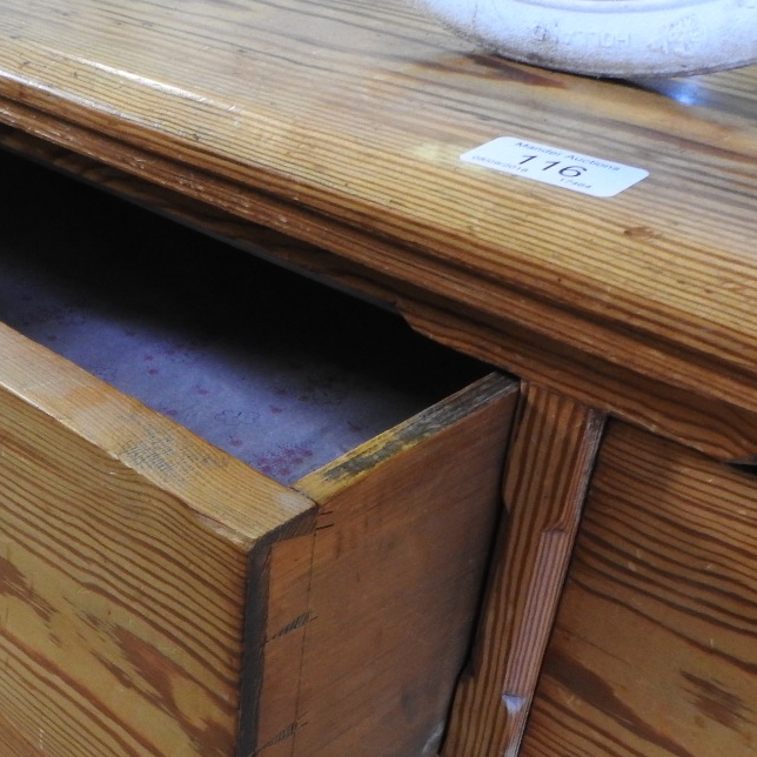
closer to camera: the point at <76, 440> or the point at <118, 285>?
(a) the point at <118, 285>
(b) the point at <76, 440>
(b) the point at <76, 440>
Looking at this photo, what's the depth of the auction label seen at <554, 166>?
(a) 30cm
(b) 58cm
(c) 114cm
(d) 223cm
(b) 58cm
Would you say the point at <84, 585> lies more than 100cm from where the camera is?
(a) No
(b) Yes
(a) No
Compute the depth of the point at <647, 570> in camera coordinates.
(a) 58cm
(b) 29cm
(c) 15cm
(d) 114cm
(a) 58cm
